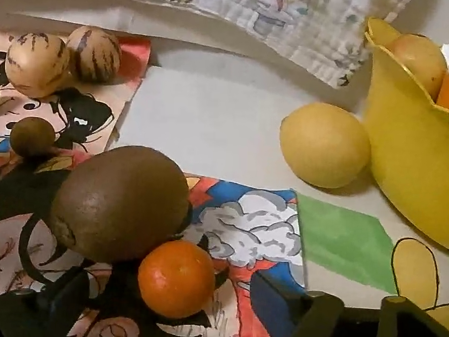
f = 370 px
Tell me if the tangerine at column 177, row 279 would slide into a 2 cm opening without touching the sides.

no

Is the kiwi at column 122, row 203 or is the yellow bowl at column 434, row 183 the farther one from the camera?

the yellow bowl

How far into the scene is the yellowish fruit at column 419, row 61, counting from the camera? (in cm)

20.6 cm

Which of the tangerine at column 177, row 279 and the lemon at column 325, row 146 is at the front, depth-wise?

the tangerine

